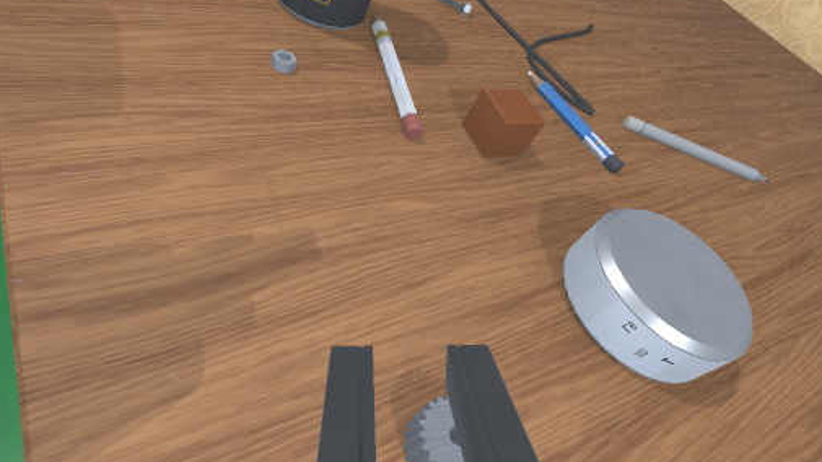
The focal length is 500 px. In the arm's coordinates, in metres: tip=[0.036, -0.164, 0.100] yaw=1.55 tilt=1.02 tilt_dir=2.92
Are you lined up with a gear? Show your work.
Gear: pixel (435, 448)
Spot straight below the gripper: (326, 453)
Error right in the image: about 0.033 m
Error up in the image: about 0.000 m
Image right, in the arm's axes = (cos(yaw), sin(yaw)) = (cos(1.55), sin(1.55)) = (0.021, 1.000)
Image up, in the arm's axes = (-sin(yaw), cos(yaw)) = (-1.000, 0.021)
Move = error right * image right + error up * image up = 0.033 * (0.021, 1.000) + 0.000 * (-1.000, 0.021) = (0.001, 0.033) m
New position = tip + move = (0.036, -0.164) + (0.001, 0.033) = (0.037, -0.131) m
Length of the move = sqrt(0.001^2 + 0.033^2) = 0.033 m
Lined up (within 0.02 m)? 0.033 >= 0.02, so no
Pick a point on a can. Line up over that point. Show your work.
Can: pixel (656, 296)
Spot straight below the gripper: (326, 453)
Error right in the image: about 0.140 m
Error up in the image: about 0.066 m
Image right, in the arm's axes = (cos(yaw), sin(yaw)) = (cos(1.55), sin(1.55)) = (0.021, 1.000)
Image up, in the arm's axes = (-sin(yaw), cos(yaw)) = (-1.000, 0.021)
Move = error right * image right + error up * image up = 0.140 * (0.021, 1.000) + 0.066 * (-1.000, 0.021) = (-0.063, 0.141) m
New position = tip + move = (0.036, -0.164) + (-0.063, 0.141) = (-0.027, -0.023) m
Length of the move = sqrt((-0.063)^2 + 0.141^2) = 0.154 m
Lined up to begin with (within 0.02 m)? 0.154 >= 0.02, so no
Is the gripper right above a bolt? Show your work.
Bolt: pixel (459, 7)
Spot straight below the gripper: (326, 453)
Error right in the image: about 0.098 m
Error up in the image: about 0.356 m
Image right, in the arm's axes = (cos(yaw), sin(yaw)) = (cos(1.55), sin(1.55)) = (0.021, 1.000)
Image up, in the arm's axes = (-sin(yaw), cos(yaw)) = (-1.000, 0.021)
Move = error right * image right + error up * image up = 0.098 * (0.021, 1.000) + 0.356 * (-1.000, 0.021) = (-0.354, 0.105) m
New position = tip + move = (0.036, -0.164) + (-0.354, 0.105) = (-0.318, -0.059) m
Length of the move = sqrt((-0.354)^2 + 0.105^2) = 0.369 m
Lined up (within 0.02 m)? 0.369 >= 0.02, so no
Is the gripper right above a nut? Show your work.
Nut: pixel (284, 61)
Spot straight below the gripper: (326, 453)
Error right in the image: about -0.038 m
Error up in the image: about 0.208 m
Image right, in the arm's axes = (cos(yaw), sin(yaw)) = (cos(1.55), sin(1.55)) = (0.021, 1.000)
Image up, in the arm's axes = (-sin(yaw), cos(yaw)) = (-1.000, 0.021)
Move = error right * image right + error up * image up = -0.038 * (0.021, 1.000) + 0.208 * (-1.000, 0.021) = (-0.209, -0.034) m
New position = tip + move = (0.036, -0.164) + (-0.209, -0.034) = (-0.173, -0.198) m
Length of the move = sqrt((-0.209)^2 + (-0.034)^2) = 0.212 m
Lined up (within 0.02 m)? 0.212 >= 0.02, so no
